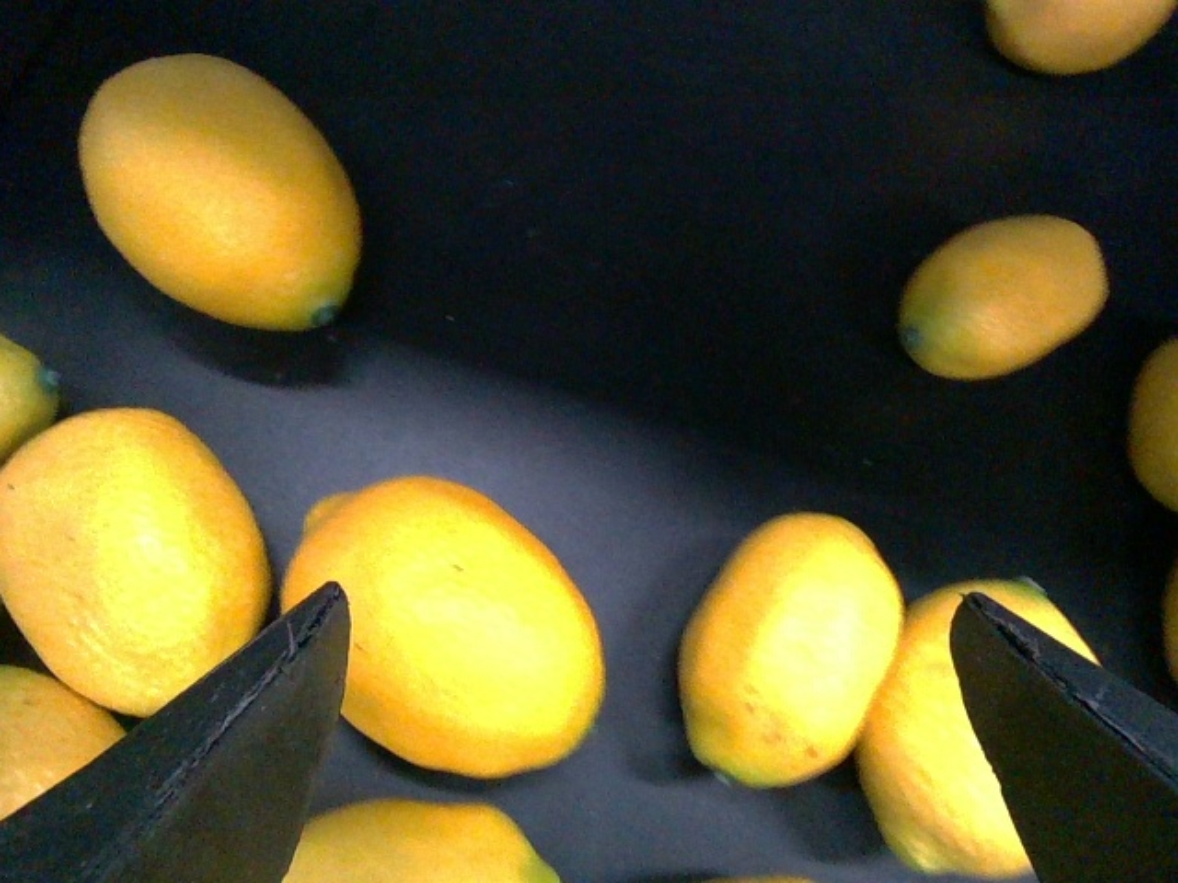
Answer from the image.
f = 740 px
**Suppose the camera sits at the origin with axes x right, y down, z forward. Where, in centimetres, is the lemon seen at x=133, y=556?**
-10.4, 2.4, 16.5

